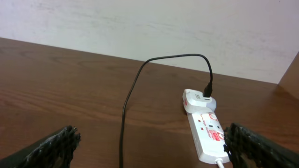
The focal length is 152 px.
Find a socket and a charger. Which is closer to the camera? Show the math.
Socket: pixel (205, 132), depth ≈ 29.8 cm
Charger: pixel (127, 100), depth ≈ 37.3 cm
Comparison: 29.8 < 37.3
Closer: socket
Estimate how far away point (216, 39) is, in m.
0.575
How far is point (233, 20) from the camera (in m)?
0.538
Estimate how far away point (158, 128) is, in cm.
31.7
